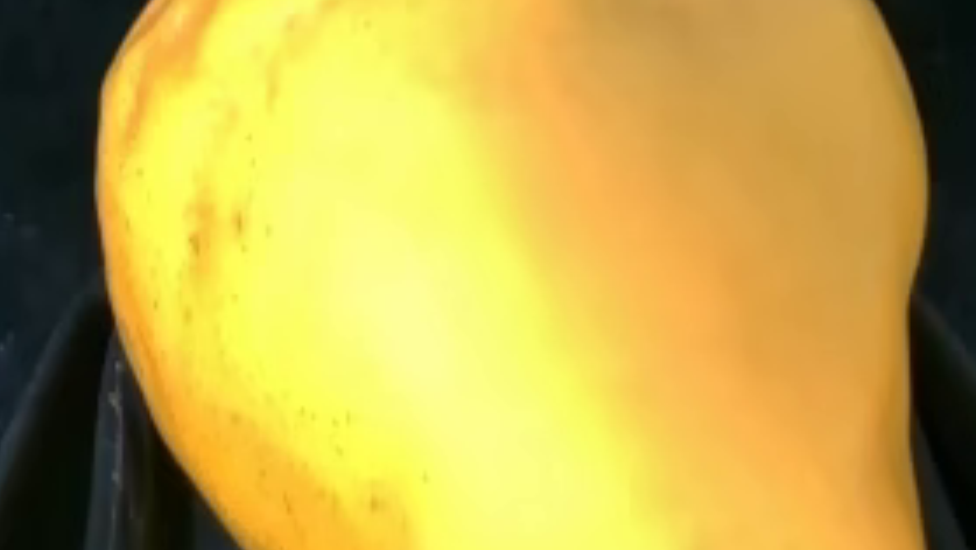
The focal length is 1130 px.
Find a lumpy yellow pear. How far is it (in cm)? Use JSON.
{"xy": [512, 155], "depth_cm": 6.9}
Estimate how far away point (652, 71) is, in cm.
7.4
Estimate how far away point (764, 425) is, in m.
0.067
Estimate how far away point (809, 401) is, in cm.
7.0
